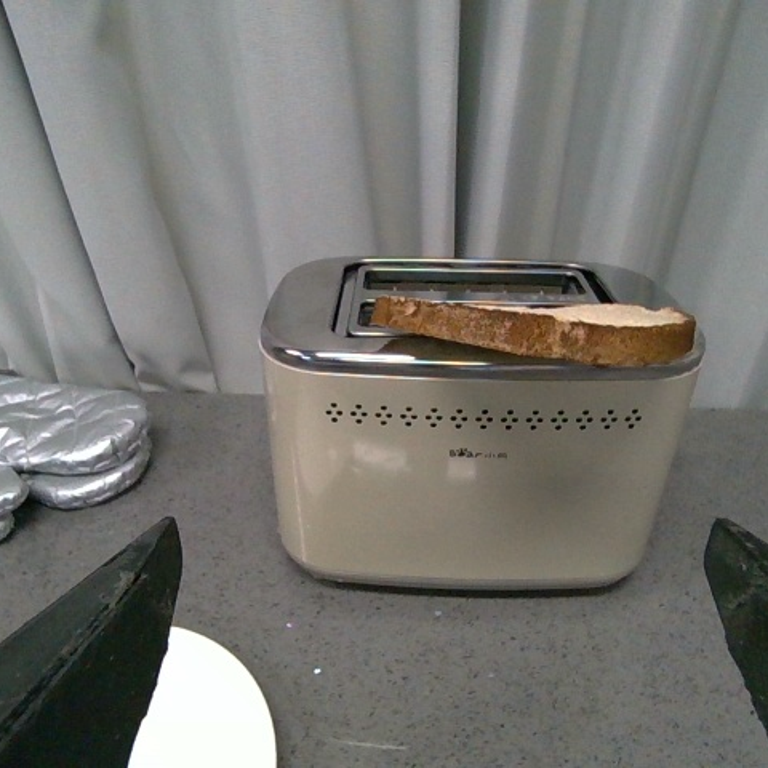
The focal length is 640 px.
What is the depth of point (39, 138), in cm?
50.1
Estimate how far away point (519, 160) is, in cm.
54.7
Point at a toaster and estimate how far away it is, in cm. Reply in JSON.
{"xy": [447, 464], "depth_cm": 35.4}
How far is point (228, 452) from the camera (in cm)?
55.6
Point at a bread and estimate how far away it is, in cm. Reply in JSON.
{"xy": [592, 335], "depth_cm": 25.2}
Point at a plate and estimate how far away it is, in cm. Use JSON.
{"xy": [208, 716], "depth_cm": 34.2}
